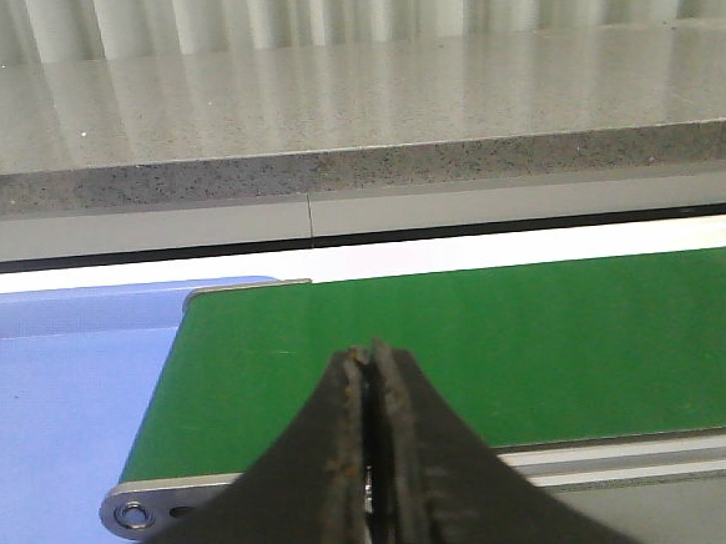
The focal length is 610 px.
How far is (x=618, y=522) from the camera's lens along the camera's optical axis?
0.282 metres

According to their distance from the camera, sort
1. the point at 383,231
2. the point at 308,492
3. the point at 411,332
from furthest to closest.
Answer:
the point at 383,231, the point at 411,332, the point at 308,492

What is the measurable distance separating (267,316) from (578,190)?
0.351 meters

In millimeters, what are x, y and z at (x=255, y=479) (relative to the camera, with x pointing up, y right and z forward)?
(-24, -12, 71)

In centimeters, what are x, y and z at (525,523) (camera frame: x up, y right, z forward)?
(-2.5, 1.6, 6.2)

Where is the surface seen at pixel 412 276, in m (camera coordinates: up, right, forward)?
(-0.003, 0.031, 0.381)

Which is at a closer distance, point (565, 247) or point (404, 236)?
point (565, 247)

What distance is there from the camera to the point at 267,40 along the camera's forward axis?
1039 millimetres

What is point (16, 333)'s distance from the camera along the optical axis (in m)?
0.467

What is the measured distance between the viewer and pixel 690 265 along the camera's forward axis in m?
0.368

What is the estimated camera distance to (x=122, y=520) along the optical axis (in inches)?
9.95

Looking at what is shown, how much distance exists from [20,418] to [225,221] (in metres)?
0.243

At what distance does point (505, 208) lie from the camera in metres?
0.579

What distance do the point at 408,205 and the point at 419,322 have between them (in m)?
0.250

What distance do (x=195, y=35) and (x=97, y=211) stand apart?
1.920ft

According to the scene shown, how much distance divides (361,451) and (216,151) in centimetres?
50.2

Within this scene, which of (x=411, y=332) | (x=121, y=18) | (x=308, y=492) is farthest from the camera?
(x=121, y=18)

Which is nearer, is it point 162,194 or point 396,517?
point 396,517

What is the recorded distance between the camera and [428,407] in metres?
0.090

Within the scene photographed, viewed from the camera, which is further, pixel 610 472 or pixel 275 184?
pixel 275 184

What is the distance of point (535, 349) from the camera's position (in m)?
0.308

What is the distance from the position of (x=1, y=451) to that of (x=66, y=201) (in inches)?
9.84

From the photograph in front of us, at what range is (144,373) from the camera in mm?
419
